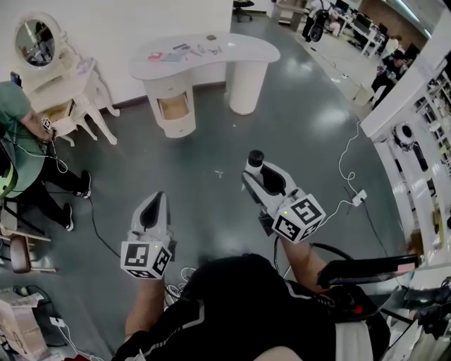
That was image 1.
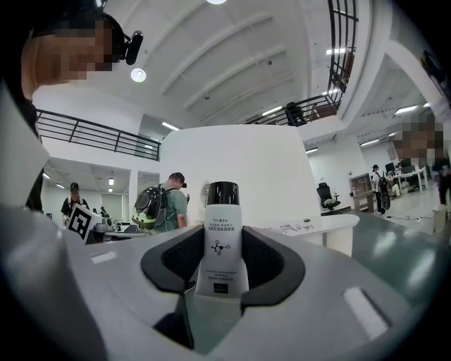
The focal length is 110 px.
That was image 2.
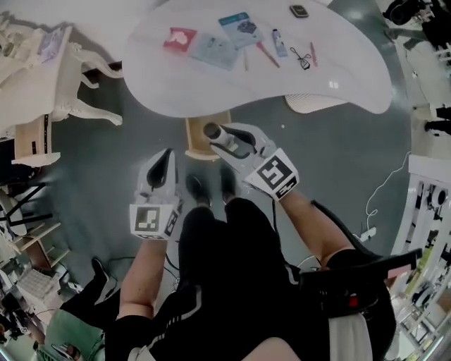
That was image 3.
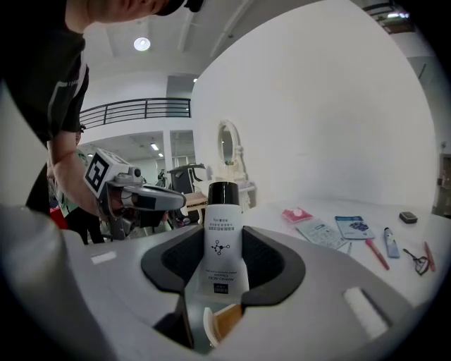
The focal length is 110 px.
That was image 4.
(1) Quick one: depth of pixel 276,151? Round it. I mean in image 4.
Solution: It's 0.7 metres away.
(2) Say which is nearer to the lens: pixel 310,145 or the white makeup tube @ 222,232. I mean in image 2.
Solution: The white makeup tube @ 222,232 is in front.
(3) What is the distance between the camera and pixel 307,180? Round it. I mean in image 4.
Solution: Looks like 0.6 metres.
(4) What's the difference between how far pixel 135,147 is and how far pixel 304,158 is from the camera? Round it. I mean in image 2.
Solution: Around 1.9 metres deeper.
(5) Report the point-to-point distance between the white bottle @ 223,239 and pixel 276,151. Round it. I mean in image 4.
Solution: Roughly 0.8 metres.
